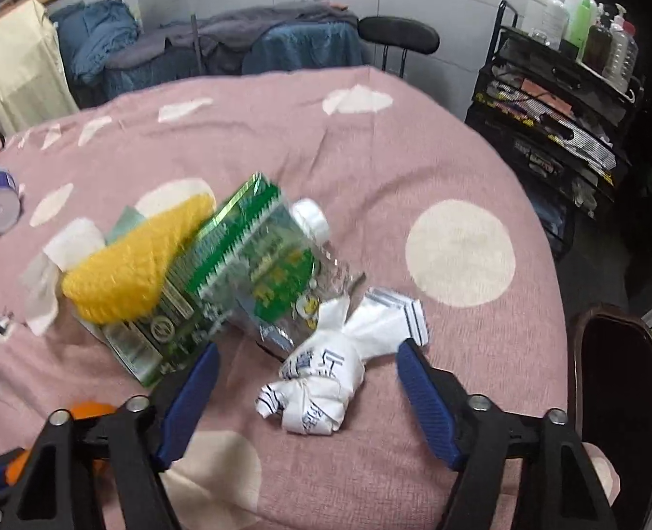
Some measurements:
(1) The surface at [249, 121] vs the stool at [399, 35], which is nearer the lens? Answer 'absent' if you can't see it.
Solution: the surface at [249, 121]
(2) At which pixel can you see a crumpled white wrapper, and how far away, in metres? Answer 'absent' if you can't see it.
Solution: [326, 377], 0.11m
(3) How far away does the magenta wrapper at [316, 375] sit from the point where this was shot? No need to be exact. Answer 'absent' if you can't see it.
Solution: absent
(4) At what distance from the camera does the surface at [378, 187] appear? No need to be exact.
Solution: 0.18m
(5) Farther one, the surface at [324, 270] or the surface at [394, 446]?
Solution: the surface at [324, 270]
